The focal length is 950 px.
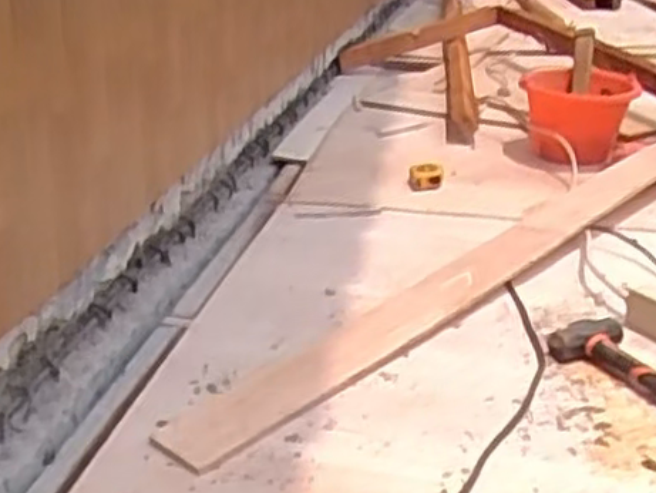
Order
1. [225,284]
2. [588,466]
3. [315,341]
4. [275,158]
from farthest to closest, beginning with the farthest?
[275,158] > [225,284] > [315,341] > [588,466]

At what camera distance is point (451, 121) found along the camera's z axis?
201.1 centimetres

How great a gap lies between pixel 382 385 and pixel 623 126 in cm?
104.0

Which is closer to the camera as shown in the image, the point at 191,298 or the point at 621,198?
the point at 191,298

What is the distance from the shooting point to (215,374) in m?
1.177

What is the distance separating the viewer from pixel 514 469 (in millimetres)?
1031

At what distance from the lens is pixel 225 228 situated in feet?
5.428

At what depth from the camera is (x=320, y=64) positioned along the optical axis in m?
2.186

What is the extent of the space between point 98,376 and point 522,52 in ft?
6.454

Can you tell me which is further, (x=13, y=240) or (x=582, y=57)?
(x=582, y=57)

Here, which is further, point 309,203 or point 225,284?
point 309,203

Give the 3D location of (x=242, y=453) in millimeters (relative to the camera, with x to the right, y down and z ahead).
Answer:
(-94, 226, 1040)

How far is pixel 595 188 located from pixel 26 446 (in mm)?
1074

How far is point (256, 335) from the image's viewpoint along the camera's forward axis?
4.196ft

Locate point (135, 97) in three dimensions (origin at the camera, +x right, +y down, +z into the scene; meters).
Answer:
(-0.353, -0.273, 1.715)

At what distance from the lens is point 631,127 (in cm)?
198.7

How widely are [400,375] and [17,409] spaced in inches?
18.37

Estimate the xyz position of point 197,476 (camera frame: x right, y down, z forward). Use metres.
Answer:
(-0.138, 0.242, 1.002)

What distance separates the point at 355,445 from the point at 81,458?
1.005 ft

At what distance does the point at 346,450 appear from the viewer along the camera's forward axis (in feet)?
3.473

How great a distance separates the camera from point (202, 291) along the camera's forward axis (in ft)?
4.557

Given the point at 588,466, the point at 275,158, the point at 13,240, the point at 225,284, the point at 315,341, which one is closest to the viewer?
the point at 13,240

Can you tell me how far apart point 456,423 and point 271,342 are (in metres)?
0.274
